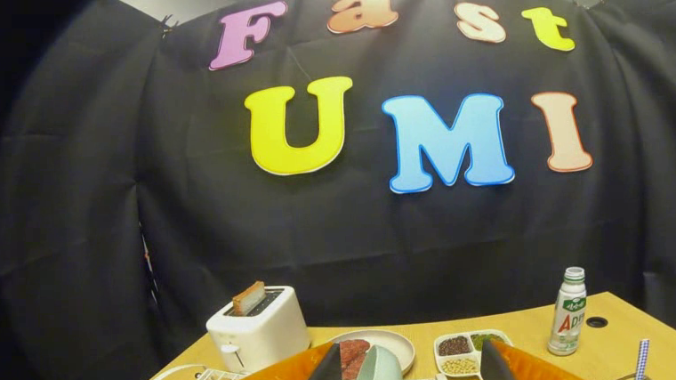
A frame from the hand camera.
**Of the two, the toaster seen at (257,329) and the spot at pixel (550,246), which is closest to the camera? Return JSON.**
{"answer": "toaster seen at (257,329)"}

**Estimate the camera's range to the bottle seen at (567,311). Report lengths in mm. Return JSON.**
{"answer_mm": 324}

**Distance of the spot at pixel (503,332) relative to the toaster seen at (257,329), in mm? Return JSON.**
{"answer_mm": 489}

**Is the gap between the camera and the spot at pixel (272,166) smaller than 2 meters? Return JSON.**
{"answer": true}

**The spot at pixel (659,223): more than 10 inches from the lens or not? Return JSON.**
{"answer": true}

